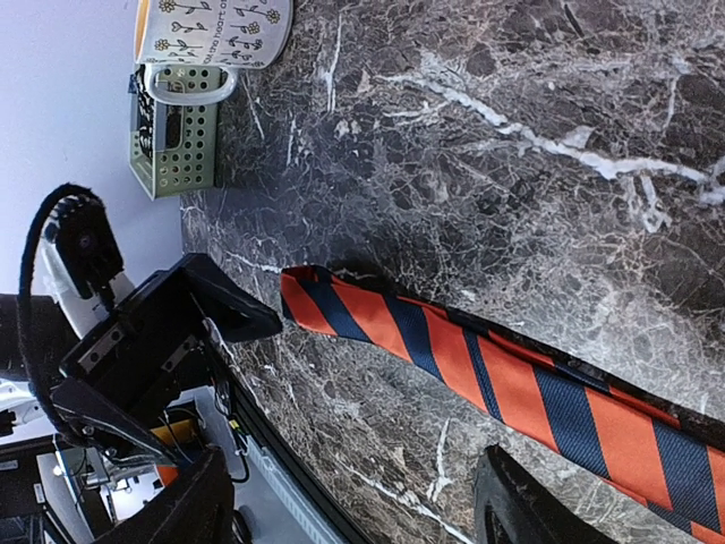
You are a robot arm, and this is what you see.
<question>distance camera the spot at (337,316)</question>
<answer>24.0 centimetres</answer>
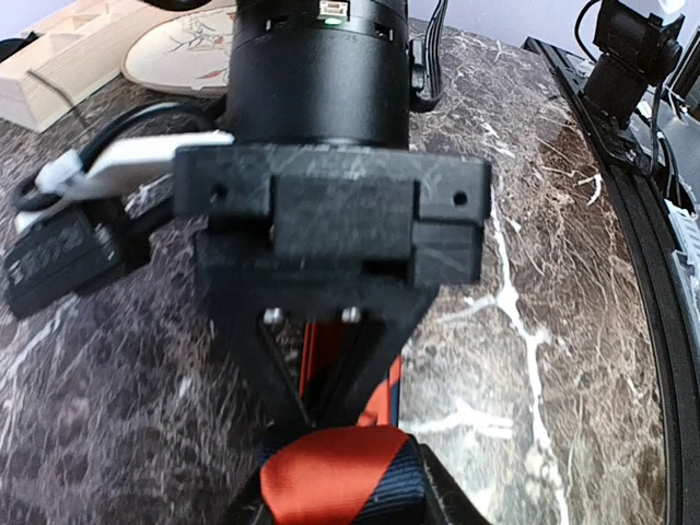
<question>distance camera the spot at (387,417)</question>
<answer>13.7 centimetres</answer>
